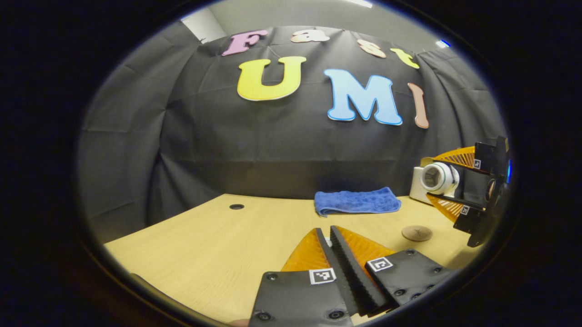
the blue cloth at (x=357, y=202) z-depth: 47.0 centimeters
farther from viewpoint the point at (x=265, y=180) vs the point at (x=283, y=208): the point at (x=265, y=180)
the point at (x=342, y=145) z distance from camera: 57.4 centimeters
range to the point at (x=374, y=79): 52.4 centimeters
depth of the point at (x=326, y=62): 57.0 centimeters
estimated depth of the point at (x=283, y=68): 58.2 centimeters
